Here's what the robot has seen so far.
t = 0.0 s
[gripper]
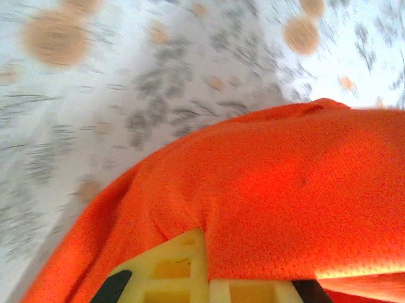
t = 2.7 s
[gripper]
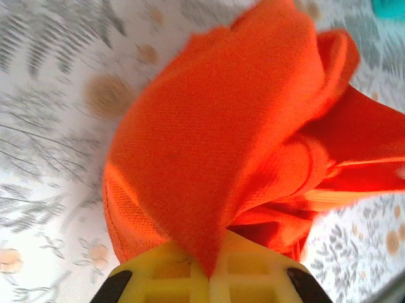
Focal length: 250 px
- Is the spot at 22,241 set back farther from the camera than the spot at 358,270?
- No
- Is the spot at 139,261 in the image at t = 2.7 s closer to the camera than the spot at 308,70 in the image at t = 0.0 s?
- Yes
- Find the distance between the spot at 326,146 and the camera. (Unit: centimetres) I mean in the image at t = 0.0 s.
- 7.8 cm
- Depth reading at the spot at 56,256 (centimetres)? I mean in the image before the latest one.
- 16.6 cm
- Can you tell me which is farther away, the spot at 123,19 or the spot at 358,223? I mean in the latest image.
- The spot at 358,223
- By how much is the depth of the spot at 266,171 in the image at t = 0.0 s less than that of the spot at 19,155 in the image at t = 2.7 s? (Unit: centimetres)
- 10.1 cm
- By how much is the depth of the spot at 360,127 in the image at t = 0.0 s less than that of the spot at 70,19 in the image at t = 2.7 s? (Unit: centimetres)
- 12.5 cm
